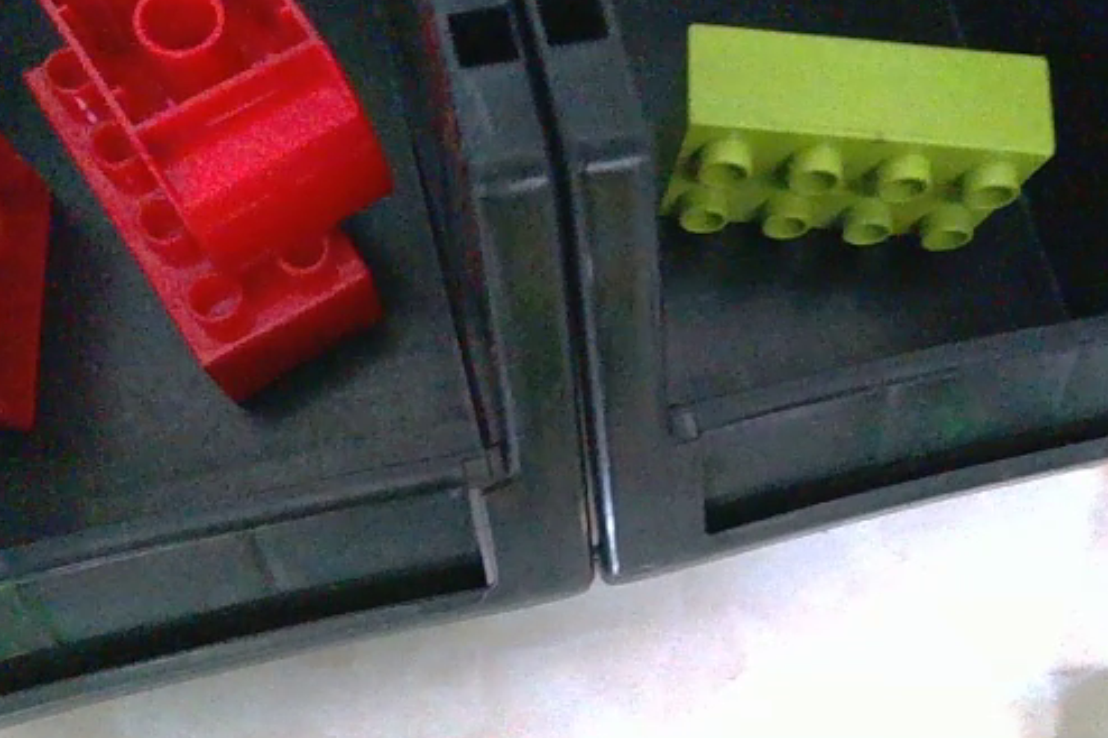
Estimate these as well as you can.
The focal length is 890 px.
A grasp on the lime green lego @ <869, 137> requires a jaw opening of about 1.4 inches.
The length of the lime green lego @ <869, 137> is about 2.4 inches.
